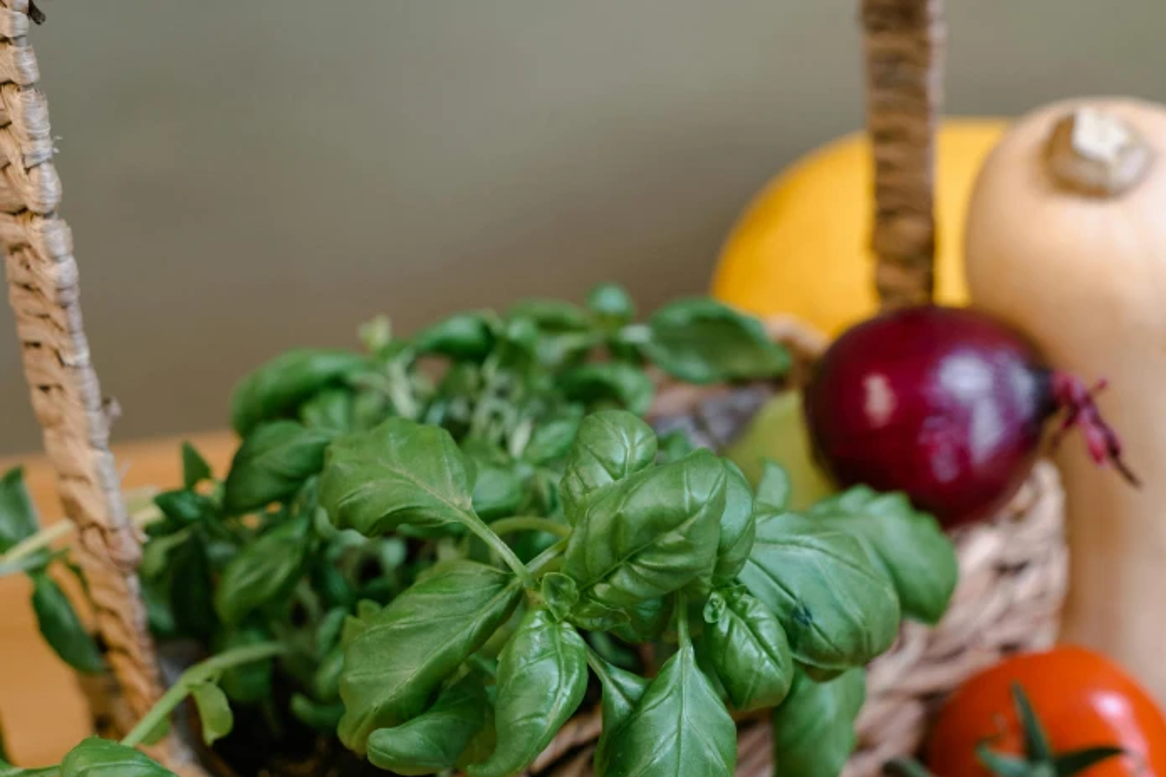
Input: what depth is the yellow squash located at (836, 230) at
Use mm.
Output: 726 mm
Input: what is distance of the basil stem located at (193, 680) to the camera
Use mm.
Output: 472 mm
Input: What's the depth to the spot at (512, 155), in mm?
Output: 793 mm
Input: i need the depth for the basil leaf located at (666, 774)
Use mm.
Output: 408 mm
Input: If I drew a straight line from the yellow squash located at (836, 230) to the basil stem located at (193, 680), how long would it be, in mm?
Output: 346 mm
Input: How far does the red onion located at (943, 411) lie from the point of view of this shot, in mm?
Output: 551 mm
